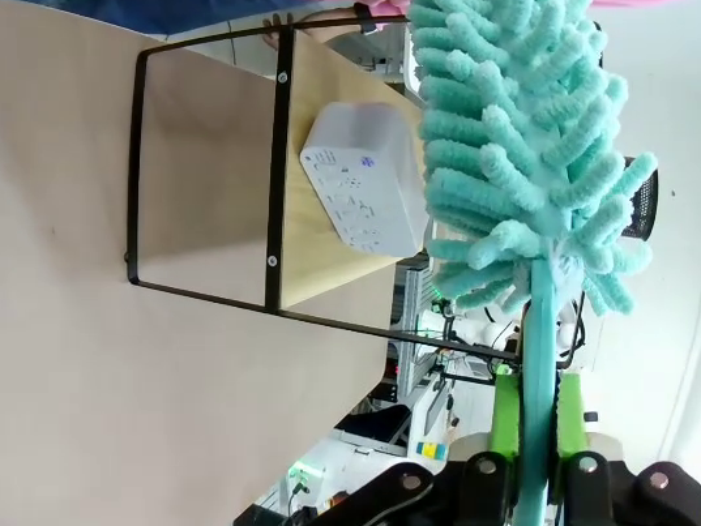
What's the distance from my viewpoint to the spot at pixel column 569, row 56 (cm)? Approximately 13.1 centimetres.
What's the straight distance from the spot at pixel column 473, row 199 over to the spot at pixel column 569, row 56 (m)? Approximately 0.060 metres.
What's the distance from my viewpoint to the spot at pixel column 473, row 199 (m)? It's 0.134 metres away.
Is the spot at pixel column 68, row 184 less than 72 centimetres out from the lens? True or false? true
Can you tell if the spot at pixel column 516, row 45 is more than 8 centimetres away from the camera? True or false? true
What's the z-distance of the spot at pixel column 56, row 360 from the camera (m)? Maybe 0.349 metres.
